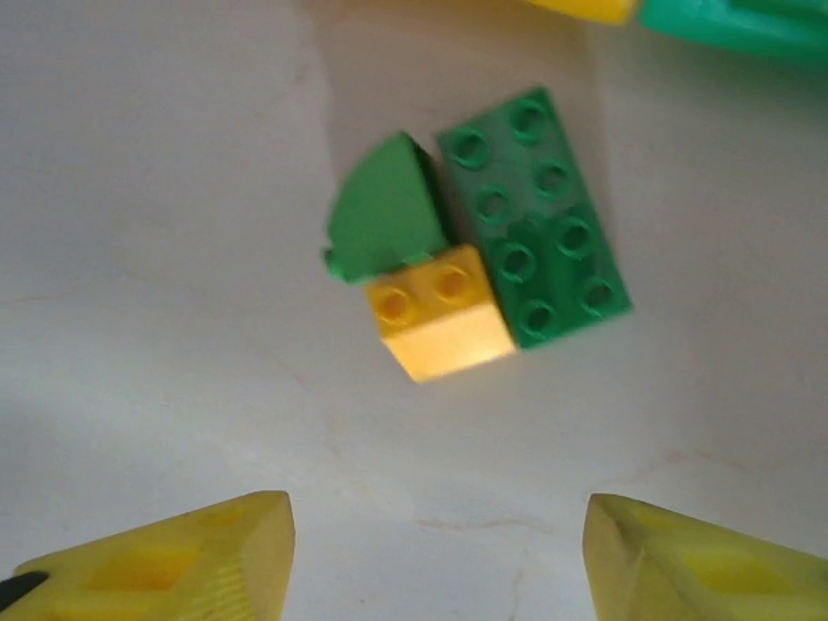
Q1. If the small yellow brick located at x=437, y=313 had been mistakenly moved to exactly where the curved green lego located at x=819, y=33 is, which way would it need to go back in the image, right or left?
A1. Left.

Q2. Suppose the curved green lego located at x=819, y=33 was accidentally set down in the small yellow brick located at x=437, y=313's spot. To return it, should it go left or right in this view?
A2. Right.

Q3. To crop the curved green lego located at x=819, y=33 out of the photo while keeping the small yellow brick located at x=437, y=313, which edge should you trim from: bottom or top?
A3. Top.

Q4. If a banner gradually covered the image from the bottom up, which of the small yellow brick located at x=437, y=313 or the curved green lego located at x=819, y=33 would be hidden first?
A4. The small yellow brick.

